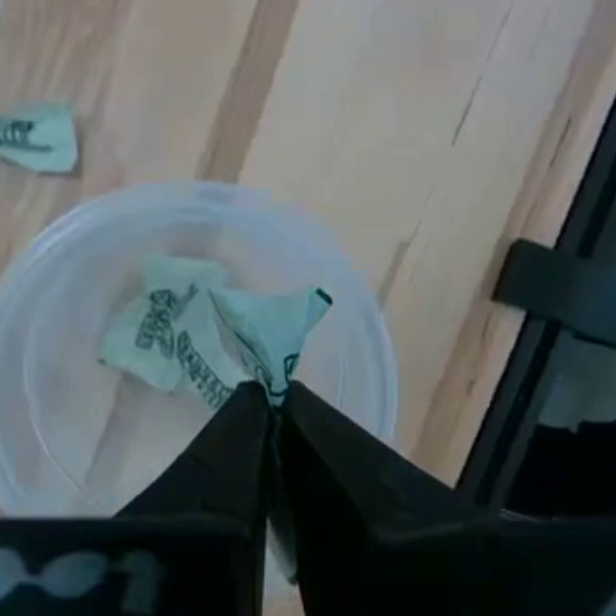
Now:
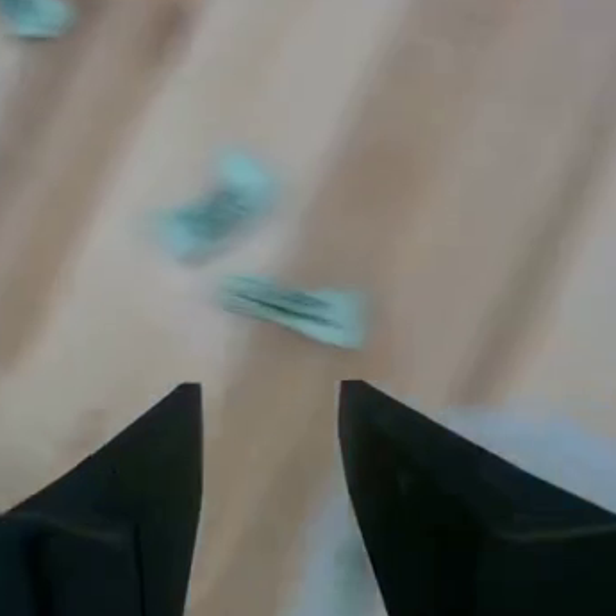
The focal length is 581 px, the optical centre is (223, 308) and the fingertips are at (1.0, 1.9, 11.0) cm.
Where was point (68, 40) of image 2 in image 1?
out of view
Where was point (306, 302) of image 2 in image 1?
[7, 126]
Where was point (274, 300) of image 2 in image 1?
out of view
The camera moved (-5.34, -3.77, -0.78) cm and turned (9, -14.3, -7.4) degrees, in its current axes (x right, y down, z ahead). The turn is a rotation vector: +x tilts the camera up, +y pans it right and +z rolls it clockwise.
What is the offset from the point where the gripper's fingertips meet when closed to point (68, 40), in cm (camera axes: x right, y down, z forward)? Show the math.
Match in image 1: out of view, so can't triangulate
Estimated depth ≈ 29.3 cm
Right of the camera ≈ -7.9 cm
Down from the camera ≈ -13.7 cm
From the fingertips = (right, down, depth) - fingertips = (-7.9, -13.7, 29.3) - (1.0, 1.9, 11.0) = (-8.9, -15.6, 18.3) cm
Would the fingertips close on that exact spot? no
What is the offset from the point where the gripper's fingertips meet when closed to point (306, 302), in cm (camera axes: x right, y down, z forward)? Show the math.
Match in image 1: (7, 126)
Lens distortion: small
Corrected for the turn = (7, 126) rotated by (-9, 14.3, 7.4) degrees = (183, 214)
Parallax in x = 183 - 306 = -123 px
Pixels from centre = 183 - 223 = -40 px
Depth = (focal length · move right - pixels from centre · move ahead) / parallax = (581 · (-5.34) - (-40) · (-0.78)) / (-123) = (-3102.54 - 31.2) / (-123) = -3133.74 / (-123) = 25.5 cm
Right of the camera = (x - centre x) · depth / focal length = (306 - 223) · 25.5 / 581 = 3.6 cm
Down from the camera = (y - centre y) · depth / focal length = (302 - 308) · 25.5 / 581 = -0.3 cm
From the fingertips = (right, down, depth) - fingertips = (3.6, -0.3, 25.5) - (1.0, 1.9, 11.0) = (2.6, -2.2, 14.5) cm
Would the fingertips close on that exact spot? no
